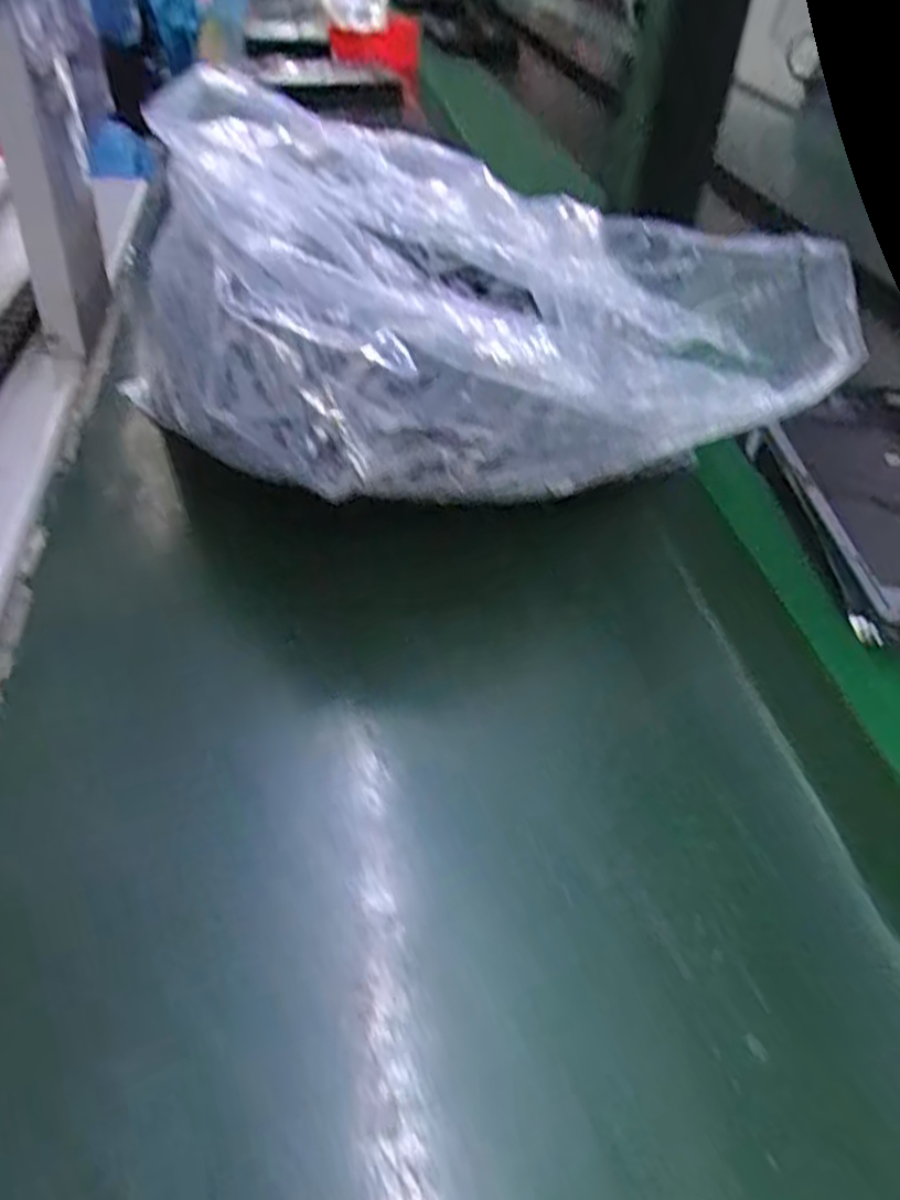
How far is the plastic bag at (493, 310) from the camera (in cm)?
46.0
